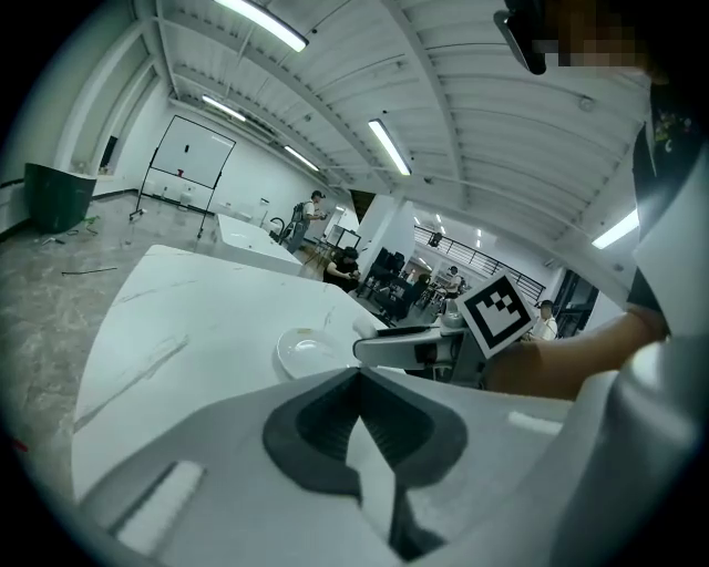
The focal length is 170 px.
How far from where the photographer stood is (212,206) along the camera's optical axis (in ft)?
11.476

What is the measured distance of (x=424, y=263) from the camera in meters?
4.901

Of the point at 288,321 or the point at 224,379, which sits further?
the point at 288,321

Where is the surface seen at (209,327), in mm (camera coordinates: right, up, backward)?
(-231, -68, -210)

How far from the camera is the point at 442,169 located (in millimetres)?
2408

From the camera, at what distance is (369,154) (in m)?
3.062

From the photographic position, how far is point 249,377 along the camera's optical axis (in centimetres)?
18.3

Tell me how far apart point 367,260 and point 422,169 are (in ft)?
7.697

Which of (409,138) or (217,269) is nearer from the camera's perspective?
(217,269)

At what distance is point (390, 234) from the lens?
13.637 feet

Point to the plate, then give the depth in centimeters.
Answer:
(307, 352), 28.9 centimeters

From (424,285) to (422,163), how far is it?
2.227 metres

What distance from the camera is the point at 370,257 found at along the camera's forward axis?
4.053 m

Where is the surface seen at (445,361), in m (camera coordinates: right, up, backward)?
(0.093, -0.080, -0.152)

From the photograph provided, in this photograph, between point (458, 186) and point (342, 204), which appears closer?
point (458, 186)

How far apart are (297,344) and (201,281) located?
255 mm

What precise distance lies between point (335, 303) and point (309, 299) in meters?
0.107

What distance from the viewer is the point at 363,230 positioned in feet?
14.458
